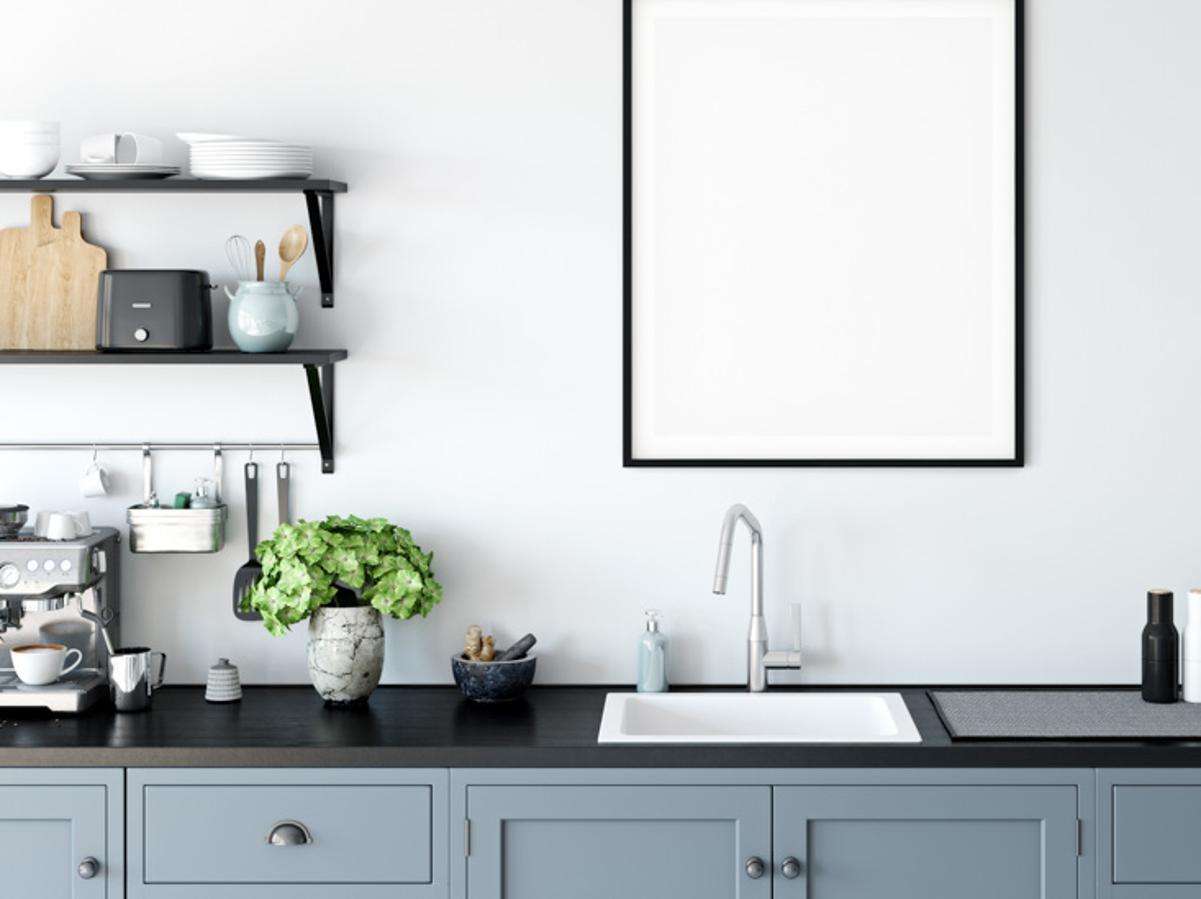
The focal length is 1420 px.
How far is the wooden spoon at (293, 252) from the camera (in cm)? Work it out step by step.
Opposite edges: (307, 232), (278, 280)
Real span parallel to the image plane ≈ 11.0 cm
Apparent span = √((307 - 278)² + (280 - 232)²) = 56 px
Depth = focal length × real span / apparent span = 1420 × 11.0 / 56 = 278.9 cm
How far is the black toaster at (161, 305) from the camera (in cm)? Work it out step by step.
Opposite edges: (97, 310), (211, 310)
Real span parallel to the image plane ≈ 21.2 cm
Apparent span = 211 - 97 = 114 px
Depth = focal length × real span / apparent span = 1420 × 21.2 / 114 = 264.1 cm
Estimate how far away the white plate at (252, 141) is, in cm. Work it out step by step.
Opposite edges: (183, 142), (308, 145)
Real span parallel to the image plane ≈ 23.2 cm
Apparent span = √((308 - 183)² + (145 - 142)²) = 125 px
Depth = focal length × real span / apparent span = 1420 × 23.2 / 125 = 263.6 cm
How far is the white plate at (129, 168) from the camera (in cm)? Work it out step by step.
Opposite edges: (64, 169), (181, 170)
Real span parallel to the image plane ≈ 21.6 cm
Apparent span = √((181 - 64)² + (170 - 169)²) = 117 px
Depth = focal length × real span / apparent span = 1420 × 21.6 / 117 = 262.2 cm
